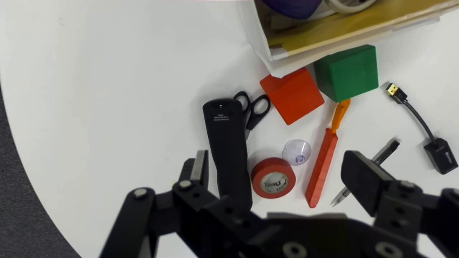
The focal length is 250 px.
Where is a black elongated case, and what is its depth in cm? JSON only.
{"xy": [228, 143], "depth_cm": 32.0}
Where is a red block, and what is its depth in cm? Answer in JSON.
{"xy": [294, 95], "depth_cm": 27.4}
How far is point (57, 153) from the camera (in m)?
0.34
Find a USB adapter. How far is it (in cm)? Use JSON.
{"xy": [443, 156], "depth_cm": 37.4}
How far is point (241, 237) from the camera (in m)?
0.08
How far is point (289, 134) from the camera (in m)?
0.35
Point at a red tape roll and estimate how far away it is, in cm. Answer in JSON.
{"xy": [273, 166], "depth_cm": 35.6}
